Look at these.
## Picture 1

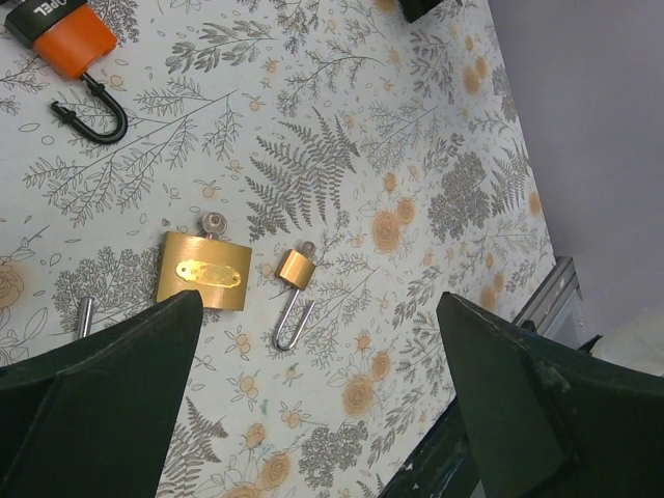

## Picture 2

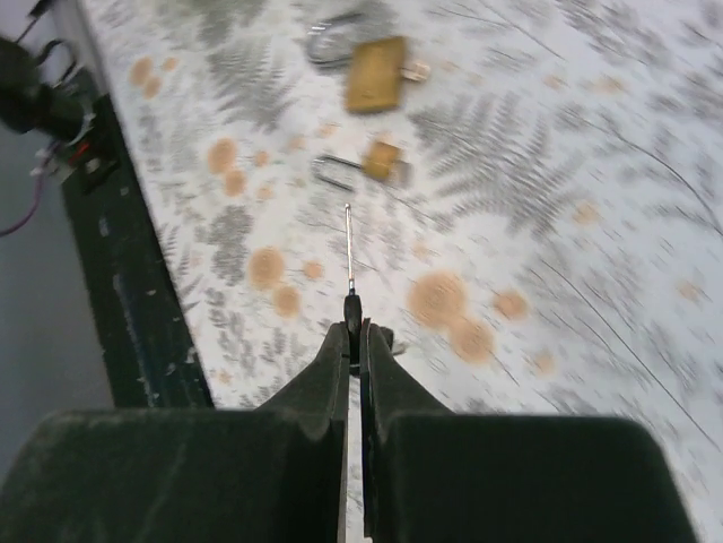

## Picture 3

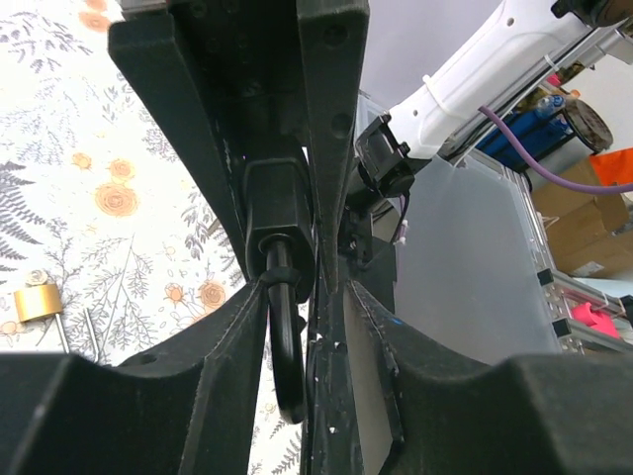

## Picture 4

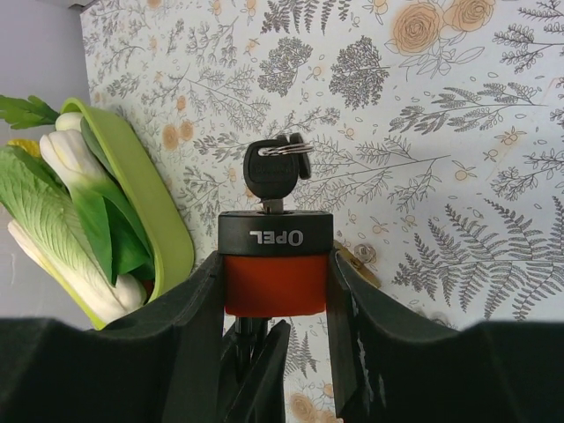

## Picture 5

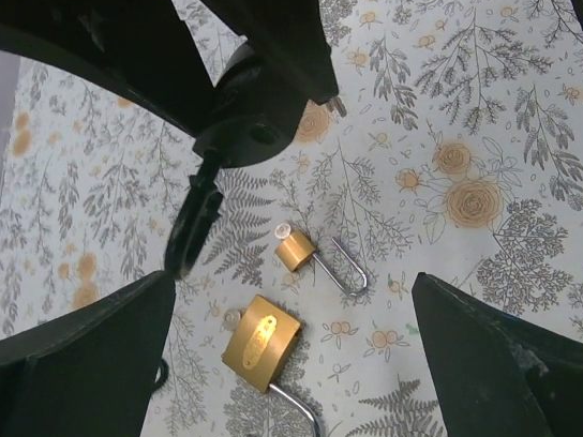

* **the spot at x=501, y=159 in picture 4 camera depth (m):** 0.260
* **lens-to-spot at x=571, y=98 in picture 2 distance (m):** 0.325
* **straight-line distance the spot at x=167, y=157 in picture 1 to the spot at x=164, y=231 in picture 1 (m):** 0.055
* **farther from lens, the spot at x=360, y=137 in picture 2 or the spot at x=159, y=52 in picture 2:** spot at x=159, y=52 in picture 2
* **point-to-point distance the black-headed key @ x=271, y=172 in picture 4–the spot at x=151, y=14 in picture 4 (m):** 0.488
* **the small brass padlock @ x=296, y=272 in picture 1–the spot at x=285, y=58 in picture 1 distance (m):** 0.193
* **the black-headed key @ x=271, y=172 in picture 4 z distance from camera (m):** 0.139
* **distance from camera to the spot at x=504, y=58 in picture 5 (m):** 0.346
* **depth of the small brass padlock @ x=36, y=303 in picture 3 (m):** 0.312
